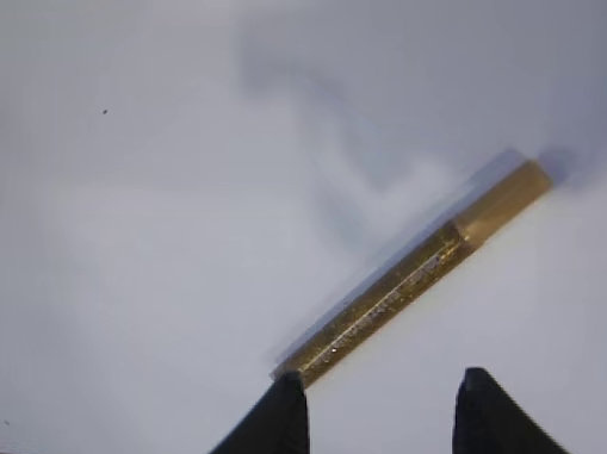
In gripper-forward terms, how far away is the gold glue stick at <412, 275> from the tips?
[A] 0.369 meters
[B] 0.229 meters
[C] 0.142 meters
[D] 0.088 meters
[D] 0.088 meters
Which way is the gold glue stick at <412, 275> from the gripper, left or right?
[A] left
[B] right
[B] right
